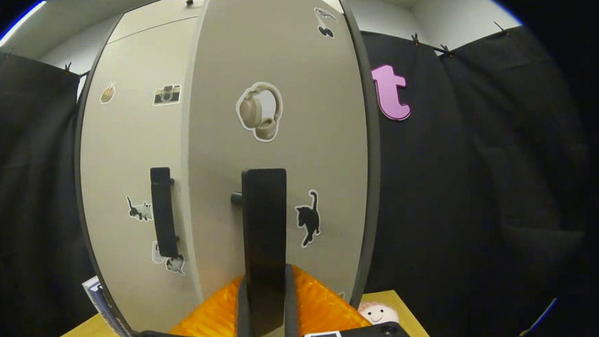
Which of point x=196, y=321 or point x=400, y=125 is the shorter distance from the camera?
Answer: point x=196, y=321
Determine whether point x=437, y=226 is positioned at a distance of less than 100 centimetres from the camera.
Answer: yes
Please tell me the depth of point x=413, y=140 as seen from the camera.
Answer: 68.7 centimetres
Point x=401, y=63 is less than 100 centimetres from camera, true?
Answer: yes
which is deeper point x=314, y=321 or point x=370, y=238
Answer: point x=370, y=238
